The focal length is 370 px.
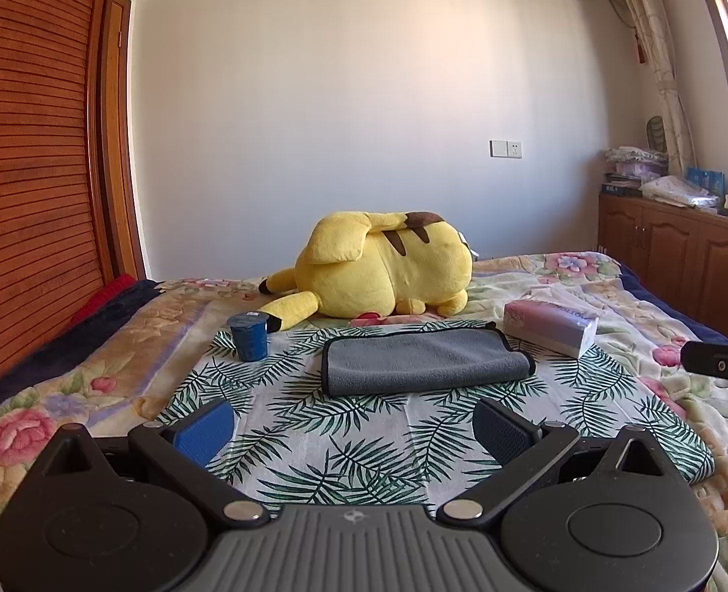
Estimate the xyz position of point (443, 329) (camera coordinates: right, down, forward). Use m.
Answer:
(0.135, 0.055, 0.619)

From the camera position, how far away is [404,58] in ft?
4.870

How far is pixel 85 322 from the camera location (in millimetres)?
614

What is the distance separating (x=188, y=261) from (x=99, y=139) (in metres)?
1.120

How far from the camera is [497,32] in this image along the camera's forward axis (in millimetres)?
1426

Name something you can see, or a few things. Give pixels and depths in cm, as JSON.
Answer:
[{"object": "blue cup", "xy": [249, 336], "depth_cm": 54.0}, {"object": "leaf-print cloth", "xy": [353, 449], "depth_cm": 35.8}, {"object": "grey towel", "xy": [422, 360], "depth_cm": 51.8}]

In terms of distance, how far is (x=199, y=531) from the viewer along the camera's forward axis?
4.9cm

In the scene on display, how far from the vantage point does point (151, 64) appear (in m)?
1.418

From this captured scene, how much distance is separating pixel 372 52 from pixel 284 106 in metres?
0.487

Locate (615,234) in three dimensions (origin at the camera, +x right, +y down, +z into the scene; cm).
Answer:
(128.2, -32.8, 156.5)

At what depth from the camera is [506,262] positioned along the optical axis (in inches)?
40.49

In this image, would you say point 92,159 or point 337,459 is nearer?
point 337,459

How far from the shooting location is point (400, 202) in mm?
1698

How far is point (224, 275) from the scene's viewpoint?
1.792 m

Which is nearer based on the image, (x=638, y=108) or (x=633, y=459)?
(x=633, y=459)

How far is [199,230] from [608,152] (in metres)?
2.142

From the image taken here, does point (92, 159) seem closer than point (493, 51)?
Yes

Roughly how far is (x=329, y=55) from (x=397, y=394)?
5.330ft
